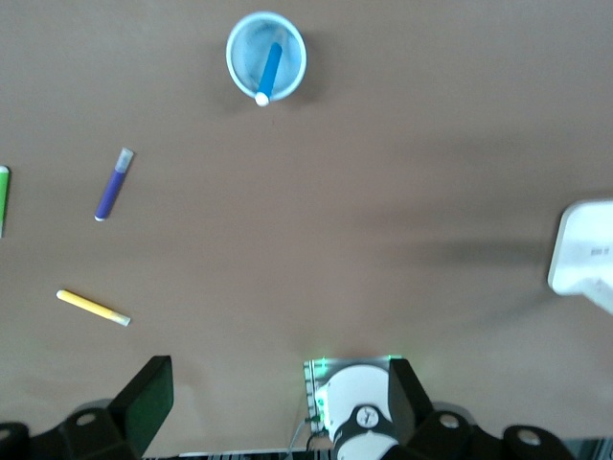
### Which has the larger distance to the camera, the cup near [243, 45] or the spot at pixel [262, 201]? Answer in a sentence.
The farther one is the spot at pixel [262, 201].

### How much more distant from the viewpoint is the spot at pixel [10, 118] than the marker near [269, 69]? (Unit: centimeters) A rough figure will do. Tell me briefly.
By about 10 centimeters.

### Which one is closer to the lens, the spot at pixel [101, 25] or the spot at pixel [426, 233], in this image? Tell me briefly.
Should be the spot at pixel [101, 25].

### camera to the spot at pixel [254, 107] distance pls
(Unit: centimeters) A rough figure will do. Tell me briefly.
Looks like 54 centimeters.

### the depth at the spot at pixel [306, 252]? (Unit: centimeters) A rough figure will do. Tell me briefly.
63 centimeters, roughly.

### What is the true 3D distance from the cup near [243, 45] to the marker near [269, 69]? (Unit: centimeters) A rough figure will do. Tell me briefly.
Close to 7 centimeters.

### depth of the spot at pixel [156, 31]
(Unit: centimeters) A rough figure will do. Tell me briefly.
Looks like 49 centimeters.

